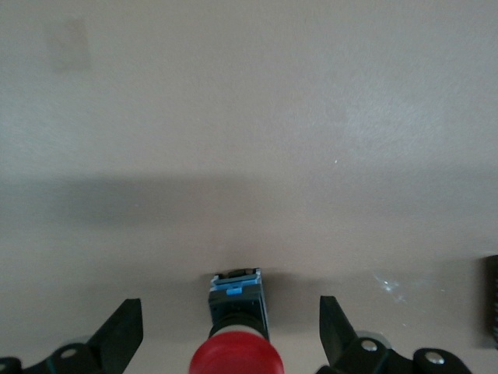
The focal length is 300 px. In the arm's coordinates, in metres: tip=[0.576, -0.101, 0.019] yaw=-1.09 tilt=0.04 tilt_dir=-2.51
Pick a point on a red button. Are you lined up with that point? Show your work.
Red button: at (232, 352)
Spot straight below the gripper: (232, 304)
Offset right in the image ~ 0.003 m
Offset up in the image ~ 0.005 m, after correcting for the viewing angle (in raw pixels, the point is below the landing spot)
Image right, in the arm's axes = (cos(yaw), sin(yaw)) = (cos(-1.09), sin(-1.09)) = (0.462, -0.887)
Image up, in the arm's axes = (-sin(yaw), cos(yaw)) = (0.887, 0.462)
Move = offset right * image right + offset up * image up = 0.003 * (0.462, -0.887) + 0.005 * (0.887, 0.462) = (0.006, 0.000) m
Goal = tip + move = (0.576, -0.101) + (0.006, 0.000) = (0.582, -0.101) m
Distance to move = sqrt(0.006**2 + 0.000**2) = 0.006 m
Lined up (within 0.02 m)? 0.006 < 0.02, so yes
